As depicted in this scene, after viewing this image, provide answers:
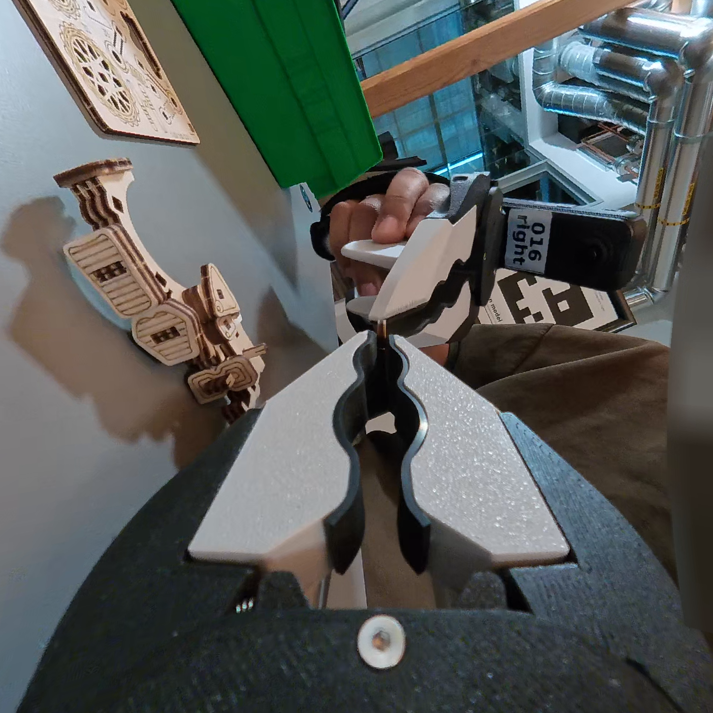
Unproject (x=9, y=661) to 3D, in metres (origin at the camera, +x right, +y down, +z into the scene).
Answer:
(-0.061, 0.054, 0.073)

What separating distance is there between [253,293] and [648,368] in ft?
1.14

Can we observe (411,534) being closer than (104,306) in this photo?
Yes

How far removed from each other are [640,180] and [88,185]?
10.871 feet

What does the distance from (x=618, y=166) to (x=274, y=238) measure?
3.81 metres

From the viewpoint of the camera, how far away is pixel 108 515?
0.333 ft

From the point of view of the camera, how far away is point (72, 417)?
0.10 metres

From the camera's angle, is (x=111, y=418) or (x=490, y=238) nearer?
(x=111, y=418)

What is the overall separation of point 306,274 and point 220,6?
190mm

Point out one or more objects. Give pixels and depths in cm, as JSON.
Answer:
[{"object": "larger built wooden model", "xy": [161, 298], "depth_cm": 12.0}, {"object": "green bin", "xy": [247, 27], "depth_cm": 29.8}]

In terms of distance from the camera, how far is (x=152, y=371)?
0.444 ft

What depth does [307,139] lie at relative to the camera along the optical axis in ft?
1.19

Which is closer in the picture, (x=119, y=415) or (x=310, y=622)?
(x=310, y=622)

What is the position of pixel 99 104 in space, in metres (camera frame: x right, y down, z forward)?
(-0.093, -0.093, 0.159)

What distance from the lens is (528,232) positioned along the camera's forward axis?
253 millimetres

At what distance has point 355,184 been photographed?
258 millimetres

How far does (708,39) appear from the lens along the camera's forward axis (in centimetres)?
180.9

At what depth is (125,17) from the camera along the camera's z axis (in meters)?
0.21
